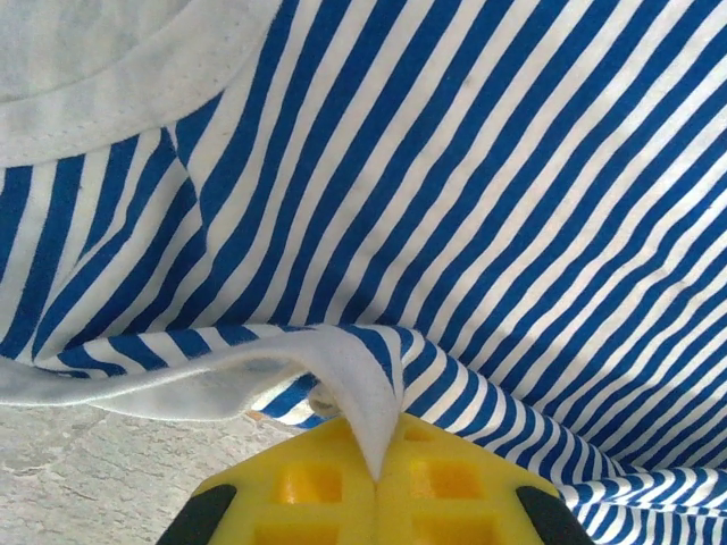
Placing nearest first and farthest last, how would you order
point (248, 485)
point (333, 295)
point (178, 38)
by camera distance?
1. point (248, 485)
2. point (178, 38)
3. point (333, 295)

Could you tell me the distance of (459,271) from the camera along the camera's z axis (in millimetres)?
121

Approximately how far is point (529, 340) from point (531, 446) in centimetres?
3.4

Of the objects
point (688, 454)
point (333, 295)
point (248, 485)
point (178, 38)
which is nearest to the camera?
point (248, 485)

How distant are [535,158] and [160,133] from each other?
89 mm

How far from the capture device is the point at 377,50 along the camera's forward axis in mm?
98

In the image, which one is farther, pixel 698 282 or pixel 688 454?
pixel 688 454

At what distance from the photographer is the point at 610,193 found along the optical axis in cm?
11.5

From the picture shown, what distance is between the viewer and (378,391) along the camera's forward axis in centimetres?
8.2

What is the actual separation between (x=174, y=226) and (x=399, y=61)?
66 millimetres

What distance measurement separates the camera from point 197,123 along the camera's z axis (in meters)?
0.10

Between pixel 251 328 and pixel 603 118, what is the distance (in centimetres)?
10.0

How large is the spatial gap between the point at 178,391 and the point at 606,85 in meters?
0.13

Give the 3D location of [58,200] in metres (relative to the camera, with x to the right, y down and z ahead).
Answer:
(-0.072, -0.017, 0.103)

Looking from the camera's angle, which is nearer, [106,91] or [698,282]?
[106,91]

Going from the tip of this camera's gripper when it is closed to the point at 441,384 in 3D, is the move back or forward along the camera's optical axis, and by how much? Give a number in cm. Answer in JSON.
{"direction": "forward", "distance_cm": 3.0}

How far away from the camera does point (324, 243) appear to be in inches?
4.51

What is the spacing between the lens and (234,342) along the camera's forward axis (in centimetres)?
10.8

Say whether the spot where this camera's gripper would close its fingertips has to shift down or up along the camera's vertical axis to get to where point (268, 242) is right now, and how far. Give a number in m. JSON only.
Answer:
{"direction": "up", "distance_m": 0.043}

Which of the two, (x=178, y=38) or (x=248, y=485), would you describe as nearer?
(x=248, y=485)

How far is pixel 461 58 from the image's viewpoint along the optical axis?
100 mm

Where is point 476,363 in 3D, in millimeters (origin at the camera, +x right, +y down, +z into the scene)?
(32, 27, 133)

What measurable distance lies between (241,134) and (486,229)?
2.57 inches

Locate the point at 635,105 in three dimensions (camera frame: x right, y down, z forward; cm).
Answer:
(6.4, -4.1, 10.6)

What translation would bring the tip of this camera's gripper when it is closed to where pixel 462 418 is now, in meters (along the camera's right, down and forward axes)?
(0.025, 0.006, 0.033)

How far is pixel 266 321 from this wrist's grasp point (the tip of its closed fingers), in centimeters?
4.6

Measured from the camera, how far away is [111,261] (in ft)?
0.36
